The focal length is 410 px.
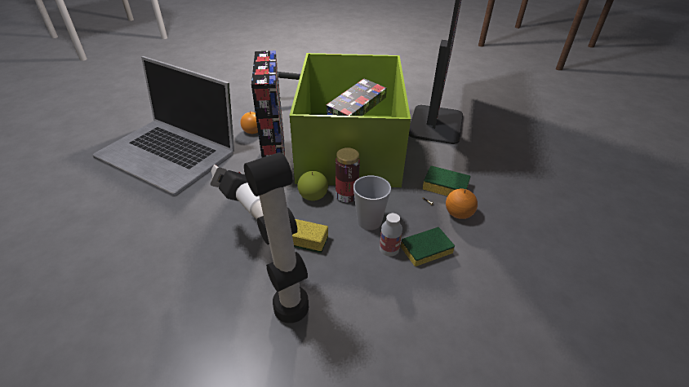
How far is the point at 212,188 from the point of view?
1.124 metres

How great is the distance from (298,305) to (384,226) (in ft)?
0.844

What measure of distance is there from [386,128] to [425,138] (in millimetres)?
346

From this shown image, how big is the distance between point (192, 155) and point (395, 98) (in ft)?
2.171

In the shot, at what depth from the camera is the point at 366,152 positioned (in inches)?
41.98

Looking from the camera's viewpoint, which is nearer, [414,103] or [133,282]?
[133,282]

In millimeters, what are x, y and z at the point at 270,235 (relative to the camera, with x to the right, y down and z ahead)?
(-125, 71, 688)

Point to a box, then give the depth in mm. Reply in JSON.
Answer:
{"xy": [357, 99], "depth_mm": 1171}

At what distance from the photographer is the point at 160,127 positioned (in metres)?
1.338

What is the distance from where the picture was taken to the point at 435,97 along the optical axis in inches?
51.60

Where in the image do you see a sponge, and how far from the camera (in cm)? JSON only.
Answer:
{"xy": [310, 236], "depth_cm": 93.7}

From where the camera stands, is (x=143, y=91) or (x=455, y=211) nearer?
(x=455, y=211)

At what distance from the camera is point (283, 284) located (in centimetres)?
73.1

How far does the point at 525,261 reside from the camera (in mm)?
944

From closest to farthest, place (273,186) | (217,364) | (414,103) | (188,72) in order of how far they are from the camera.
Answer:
(273,186) → (217,364) → (188,72) → (414,103)

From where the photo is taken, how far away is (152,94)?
1.310 meters

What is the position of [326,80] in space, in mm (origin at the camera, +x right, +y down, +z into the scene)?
(-58, -380, 1356)

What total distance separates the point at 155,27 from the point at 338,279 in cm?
188.0

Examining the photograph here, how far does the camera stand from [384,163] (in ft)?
3.566
